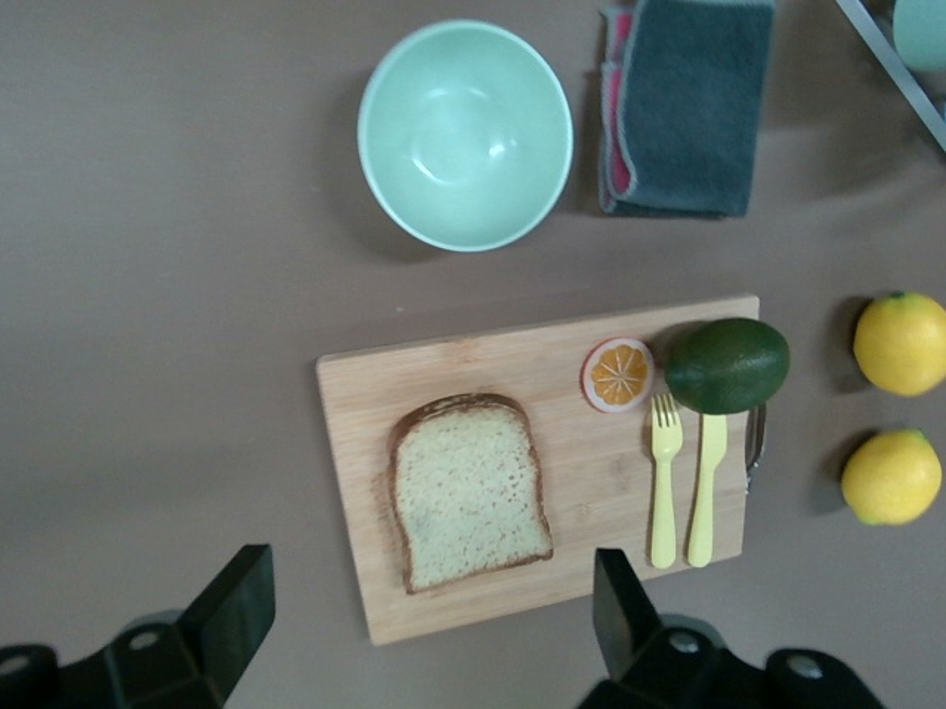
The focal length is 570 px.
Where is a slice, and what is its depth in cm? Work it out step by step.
Position in the image: (469, 491)
Endpoints: (390, 502), (540, 476)
Size in the image = sqrt((540 - 390)^2 + (502 - 476)^2) = 152 px
True size: about 10.9 cm
Distance from the camera = focal length * true size / size in the image = 570 * 10.9 / 152 = 40.9 cm
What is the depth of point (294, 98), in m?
0.338
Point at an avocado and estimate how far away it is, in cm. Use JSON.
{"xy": [725, 367], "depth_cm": 37.7}
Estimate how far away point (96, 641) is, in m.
0.408
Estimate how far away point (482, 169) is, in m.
0.359
